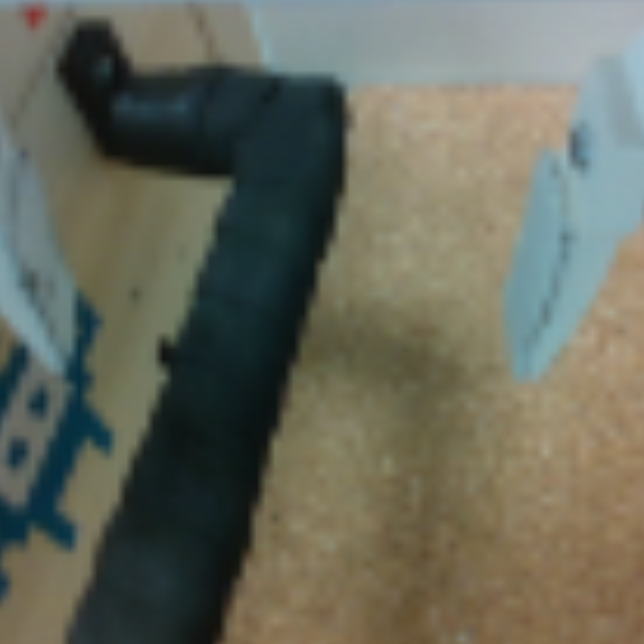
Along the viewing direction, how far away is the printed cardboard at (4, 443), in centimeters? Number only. 26.8
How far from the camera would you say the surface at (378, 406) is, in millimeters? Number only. 391
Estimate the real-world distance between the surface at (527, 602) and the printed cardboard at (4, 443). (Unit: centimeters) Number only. 18.2
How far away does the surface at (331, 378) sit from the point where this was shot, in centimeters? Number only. 40.3
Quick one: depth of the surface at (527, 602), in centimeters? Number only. 33.7
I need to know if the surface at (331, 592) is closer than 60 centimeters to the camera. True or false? true
